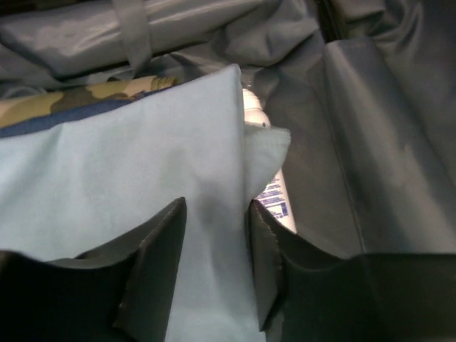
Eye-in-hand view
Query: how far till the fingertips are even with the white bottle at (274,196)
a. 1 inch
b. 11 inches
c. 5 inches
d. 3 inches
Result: d
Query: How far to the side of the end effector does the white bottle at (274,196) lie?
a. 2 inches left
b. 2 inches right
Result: b
